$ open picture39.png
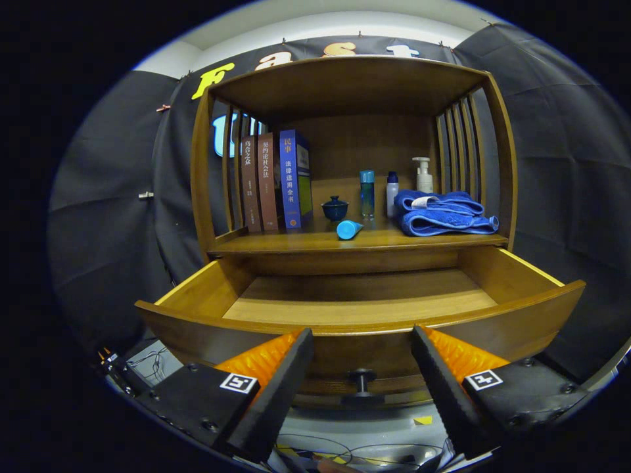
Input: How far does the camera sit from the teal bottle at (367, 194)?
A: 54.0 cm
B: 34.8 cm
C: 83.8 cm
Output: A
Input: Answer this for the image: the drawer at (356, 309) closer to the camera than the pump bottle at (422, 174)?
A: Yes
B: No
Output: A
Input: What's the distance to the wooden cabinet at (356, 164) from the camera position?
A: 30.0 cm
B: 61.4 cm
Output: B
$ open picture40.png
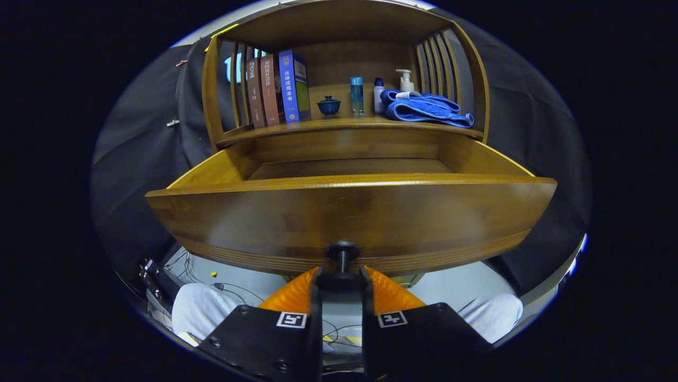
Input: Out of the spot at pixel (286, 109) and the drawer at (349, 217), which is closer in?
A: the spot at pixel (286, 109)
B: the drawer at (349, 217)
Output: B
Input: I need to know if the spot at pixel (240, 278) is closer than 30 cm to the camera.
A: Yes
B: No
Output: B
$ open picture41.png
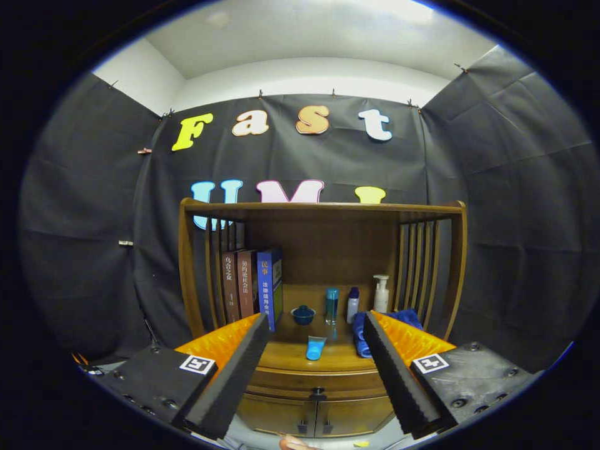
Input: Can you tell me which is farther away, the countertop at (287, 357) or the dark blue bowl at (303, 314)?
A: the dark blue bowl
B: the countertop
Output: A
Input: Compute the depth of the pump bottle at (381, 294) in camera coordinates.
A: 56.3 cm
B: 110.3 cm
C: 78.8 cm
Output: A
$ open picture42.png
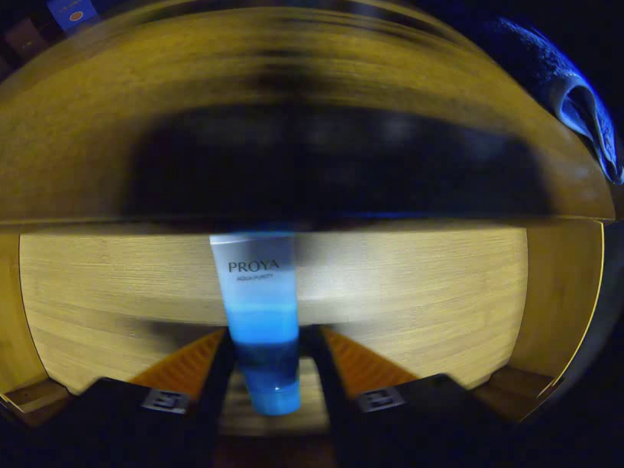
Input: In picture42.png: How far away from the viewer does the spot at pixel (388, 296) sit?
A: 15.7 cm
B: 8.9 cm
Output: A
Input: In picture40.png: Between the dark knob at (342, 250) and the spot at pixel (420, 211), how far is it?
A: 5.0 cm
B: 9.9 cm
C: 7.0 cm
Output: C
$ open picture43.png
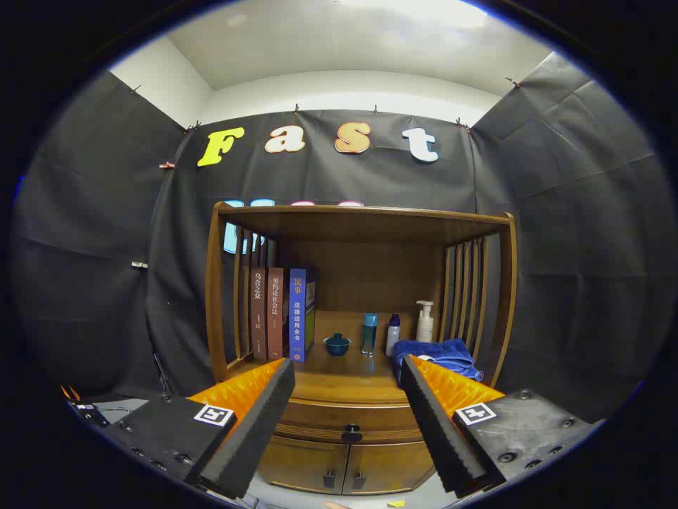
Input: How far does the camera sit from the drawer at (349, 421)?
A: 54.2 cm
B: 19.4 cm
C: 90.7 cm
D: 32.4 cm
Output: D
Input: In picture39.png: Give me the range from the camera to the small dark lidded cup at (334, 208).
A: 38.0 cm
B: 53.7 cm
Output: B
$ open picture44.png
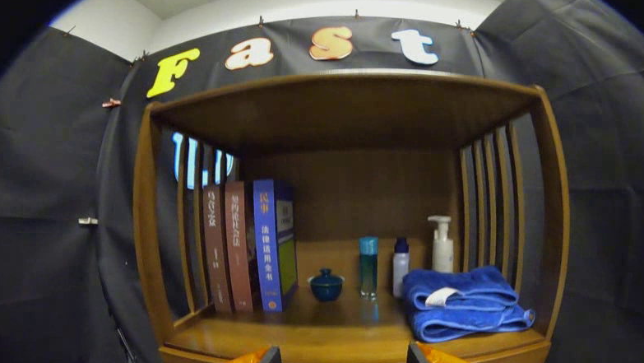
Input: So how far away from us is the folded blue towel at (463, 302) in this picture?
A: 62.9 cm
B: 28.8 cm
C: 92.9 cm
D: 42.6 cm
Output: B
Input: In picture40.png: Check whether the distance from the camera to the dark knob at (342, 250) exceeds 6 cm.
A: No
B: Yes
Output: B
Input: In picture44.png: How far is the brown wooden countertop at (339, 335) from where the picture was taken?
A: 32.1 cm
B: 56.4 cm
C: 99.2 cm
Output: A
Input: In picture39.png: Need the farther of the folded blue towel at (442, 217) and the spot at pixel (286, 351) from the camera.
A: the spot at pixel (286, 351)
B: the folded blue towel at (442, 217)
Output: B
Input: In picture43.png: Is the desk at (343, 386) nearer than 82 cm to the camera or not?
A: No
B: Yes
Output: B
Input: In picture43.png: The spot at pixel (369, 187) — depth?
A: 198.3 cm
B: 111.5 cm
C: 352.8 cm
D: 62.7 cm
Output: B
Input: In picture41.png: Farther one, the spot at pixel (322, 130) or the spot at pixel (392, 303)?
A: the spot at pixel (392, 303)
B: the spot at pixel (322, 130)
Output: B
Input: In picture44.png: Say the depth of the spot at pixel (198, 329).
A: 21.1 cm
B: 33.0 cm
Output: B
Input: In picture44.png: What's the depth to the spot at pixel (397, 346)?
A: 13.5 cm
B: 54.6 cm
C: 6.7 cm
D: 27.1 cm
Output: D
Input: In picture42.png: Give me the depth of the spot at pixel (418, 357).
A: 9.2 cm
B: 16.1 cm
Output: B
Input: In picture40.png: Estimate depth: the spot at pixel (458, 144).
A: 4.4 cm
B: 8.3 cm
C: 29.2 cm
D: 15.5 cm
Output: C
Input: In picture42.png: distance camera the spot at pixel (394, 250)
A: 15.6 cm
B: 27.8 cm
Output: A
